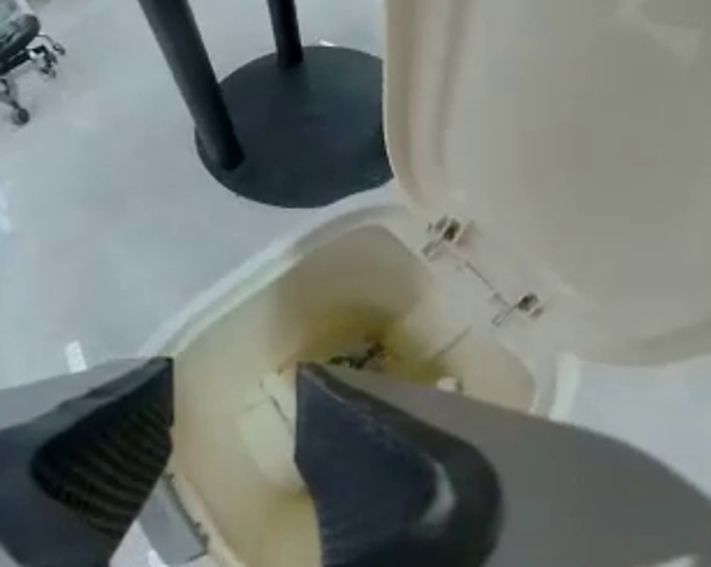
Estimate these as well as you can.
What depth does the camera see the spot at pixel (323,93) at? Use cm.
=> 71.1
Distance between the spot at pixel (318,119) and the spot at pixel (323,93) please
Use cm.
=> 8.1
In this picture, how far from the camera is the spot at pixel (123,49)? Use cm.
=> 87.9
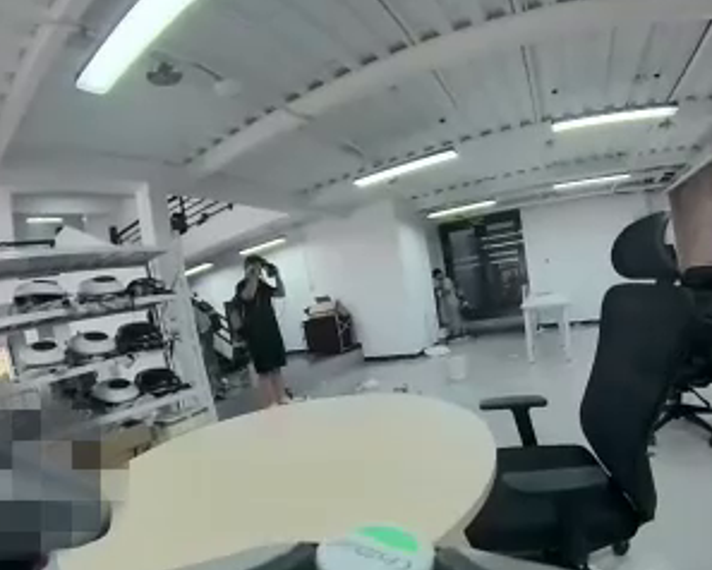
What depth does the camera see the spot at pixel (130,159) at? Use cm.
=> 312.3
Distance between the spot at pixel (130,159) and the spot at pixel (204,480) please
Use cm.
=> 341.8
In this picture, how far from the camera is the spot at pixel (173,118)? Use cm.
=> 278.2
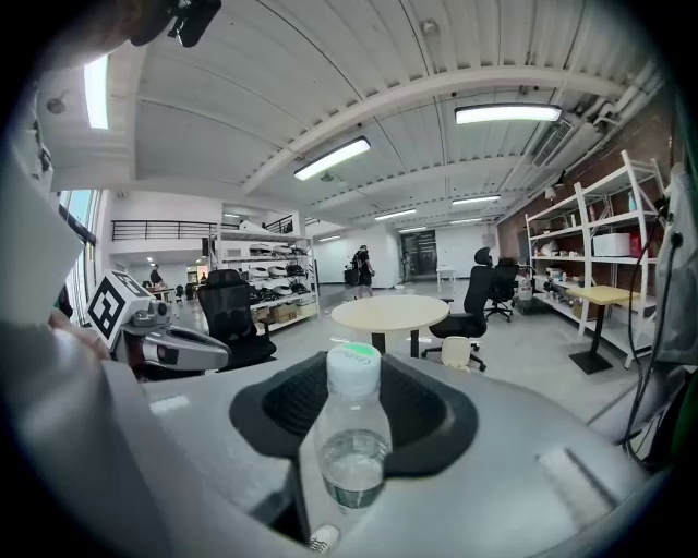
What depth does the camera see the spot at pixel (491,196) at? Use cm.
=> 289.7
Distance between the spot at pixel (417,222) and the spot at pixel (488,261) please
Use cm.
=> 463.0
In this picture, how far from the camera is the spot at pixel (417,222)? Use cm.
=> 539.7
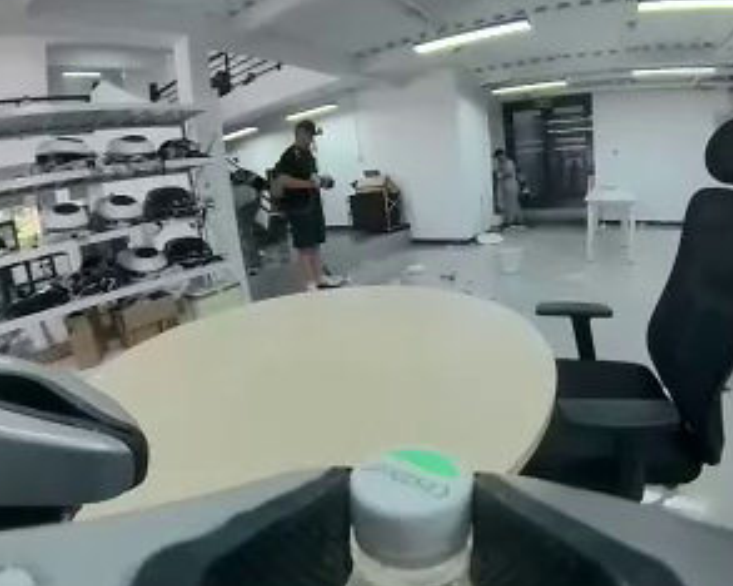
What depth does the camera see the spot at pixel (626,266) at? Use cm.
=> 338.6
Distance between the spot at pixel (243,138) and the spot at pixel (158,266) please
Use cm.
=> 425.8
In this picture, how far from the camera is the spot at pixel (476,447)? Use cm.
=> 40.7
